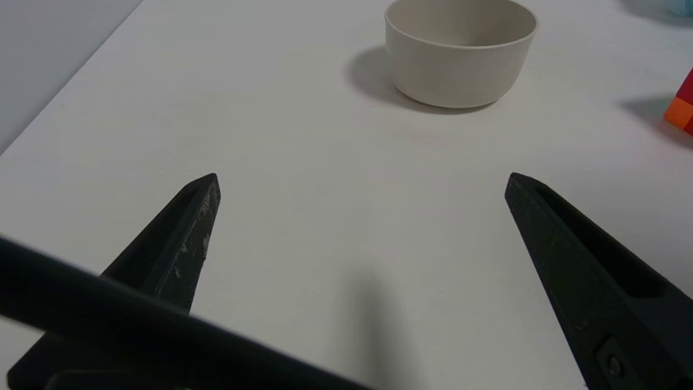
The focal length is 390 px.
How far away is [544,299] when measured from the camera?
19.7 cm

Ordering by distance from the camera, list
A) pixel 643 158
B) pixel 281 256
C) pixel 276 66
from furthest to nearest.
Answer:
pixel 276 66, pixel 643 158, pixel 281 256

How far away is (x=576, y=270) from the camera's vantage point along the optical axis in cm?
8.7

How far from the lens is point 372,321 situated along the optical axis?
189 millimetres

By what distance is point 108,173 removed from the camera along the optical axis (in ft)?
0.85

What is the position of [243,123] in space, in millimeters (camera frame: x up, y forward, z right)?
(55, 299, -80)

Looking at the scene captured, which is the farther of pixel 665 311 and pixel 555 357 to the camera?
pixel 555 357

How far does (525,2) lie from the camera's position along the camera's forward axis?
463 mm

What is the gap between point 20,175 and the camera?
0.26 meters

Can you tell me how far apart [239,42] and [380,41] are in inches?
5.71

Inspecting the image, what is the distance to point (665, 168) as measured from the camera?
26.1 centimetres

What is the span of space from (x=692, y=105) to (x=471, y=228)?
0.19 metres

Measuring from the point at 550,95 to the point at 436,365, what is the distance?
24.8cm

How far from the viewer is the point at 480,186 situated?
0.25 m

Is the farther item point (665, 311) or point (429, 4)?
point (429, 4)

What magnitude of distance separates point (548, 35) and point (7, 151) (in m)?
0.49

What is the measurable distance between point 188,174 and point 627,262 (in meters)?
0.24

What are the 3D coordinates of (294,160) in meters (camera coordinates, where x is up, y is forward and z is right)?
(0.024, 0.269, -0.036)

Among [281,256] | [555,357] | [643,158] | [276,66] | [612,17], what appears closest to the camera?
[555,357]

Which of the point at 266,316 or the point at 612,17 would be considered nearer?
the point at 266,316

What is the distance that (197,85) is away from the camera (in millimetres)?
339

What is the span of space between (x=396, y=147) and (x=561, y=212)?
0.606ft

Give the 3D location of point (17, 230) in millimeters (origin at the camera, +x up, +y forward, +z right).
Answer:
(-21, 224, -197)
